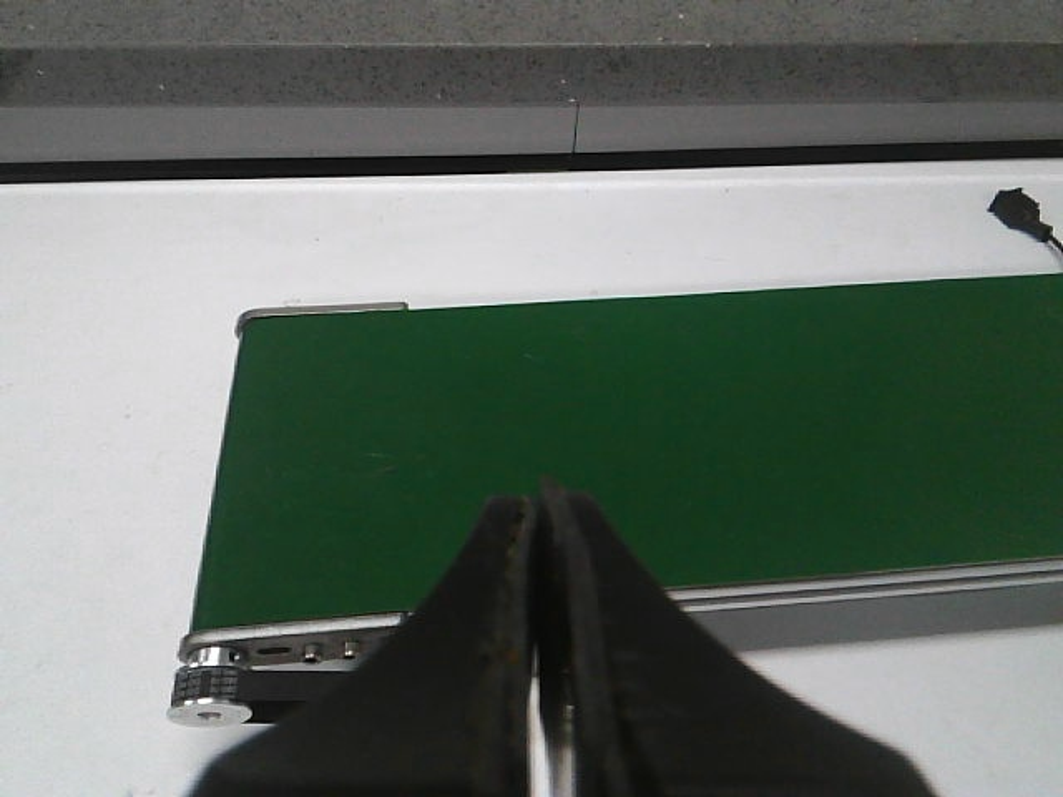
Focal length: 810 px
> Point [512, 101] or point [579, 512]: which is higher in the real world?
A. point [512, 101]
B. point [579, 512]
B
